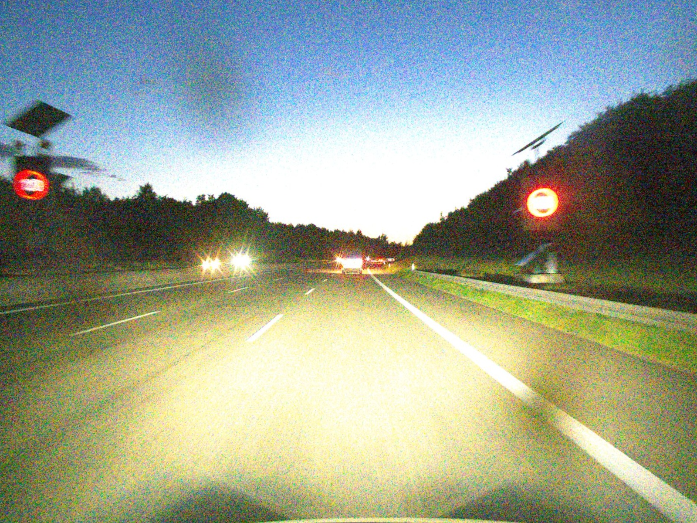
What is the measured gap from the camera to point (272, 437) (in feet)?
19.9

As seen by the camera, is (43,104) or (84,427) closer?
(84,427)

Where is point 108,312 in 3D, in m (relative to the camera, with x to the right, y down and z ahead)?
(-6.62, 1.33, 19.53)

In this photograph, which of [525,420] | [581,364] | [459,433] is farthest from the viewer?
[581,364]

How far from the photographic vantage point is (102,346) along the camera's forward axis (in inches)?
474

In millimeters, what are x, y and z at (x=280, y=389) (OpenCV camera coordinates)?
(-810, 1448, 8383)

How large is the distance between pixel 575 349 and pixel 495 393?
195 inches

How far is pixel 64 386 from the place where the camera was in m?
8.36

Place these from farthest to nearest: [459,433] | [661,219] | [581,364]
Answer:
[661,219] > [581,364] > [459,433]

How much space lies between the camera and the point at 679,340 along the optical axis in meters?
11.8

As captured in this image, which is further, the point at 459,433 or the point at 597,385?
the point at 597,385

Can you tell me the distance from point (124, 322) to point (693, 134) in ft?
102

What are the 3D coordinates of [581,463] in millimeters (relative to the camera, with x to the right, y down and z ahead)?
(1797, 1480, 5393)

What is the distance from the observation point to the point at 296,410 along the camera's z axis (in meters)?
7.15

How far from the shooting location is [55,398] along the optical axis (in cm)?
759

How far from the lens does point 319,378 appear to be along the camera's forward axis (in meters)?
9.13

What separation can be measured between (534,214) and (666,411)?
1950 cm

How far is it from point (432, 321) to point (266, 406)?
36.2 ft

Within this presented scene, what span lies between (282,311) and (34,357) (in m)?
10.0

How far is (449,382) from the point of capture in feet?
29.2

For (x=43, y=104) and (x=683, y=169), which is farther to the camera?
(x=683, y=169)

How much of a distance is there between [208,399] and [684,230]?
20.5 metres

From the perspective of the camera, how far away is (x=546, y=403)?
7.61m
